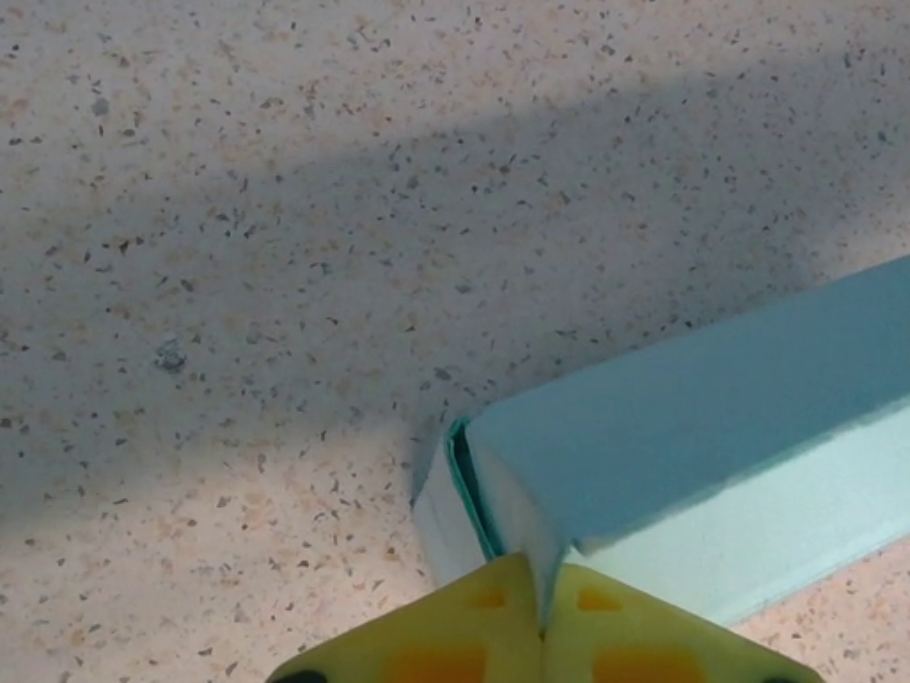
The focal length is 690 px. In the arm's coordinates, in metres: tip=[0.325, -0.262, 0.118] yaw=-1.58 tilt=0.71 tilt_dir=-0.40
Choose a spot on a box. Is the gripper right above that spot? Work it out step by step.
Box: pixel (767, 405)
Where the gripper would land: (438, 541)
Gap right in the image ≈ 0.034 m
Gap up in the image ≈ 0.027 m
Image right, in the arm's axes = (cos(yaw), sin(yaw)) = (cos(-1.58), sin(-1.58)) = (-0.009, -1.000)
Image up, in the arm's axes = (-sin(yaw), cos(yaw)) = (1.000, -0.009)
Move = gap right × image right + gap up × image up = 0.034 × (-0.009, -1.000) + 0.027 × (1.000, -0.009) = (0.027, -0.034) m
New position = tip + move = (0.325, -0.262) + (0.027, -0.034) = (0.352, -0.296) m
Distance to move = √(0.027² + (-0.034)²) = 0.043 m
Lined up (within 0.02 m)? 0.043 ≥ 0.02, so no
